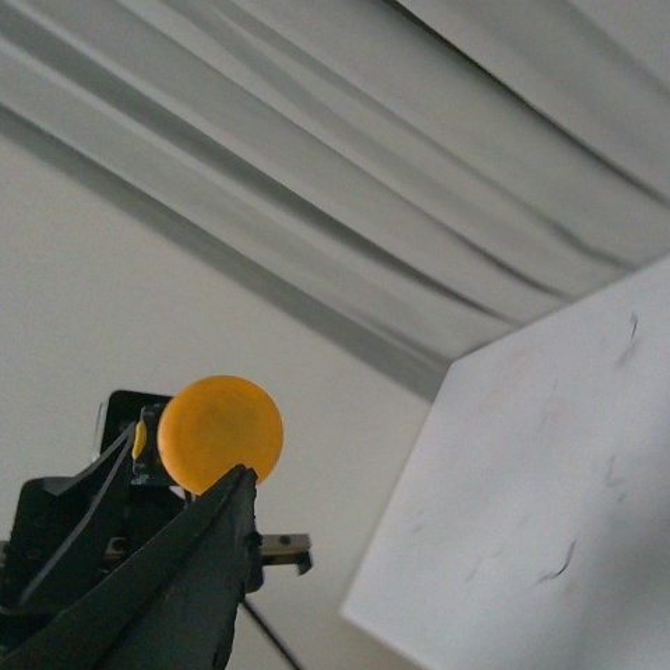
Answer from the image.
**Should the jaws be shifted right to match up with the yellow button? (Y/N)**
N

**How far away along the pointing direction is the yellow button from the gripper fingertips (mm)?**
75 millimetres

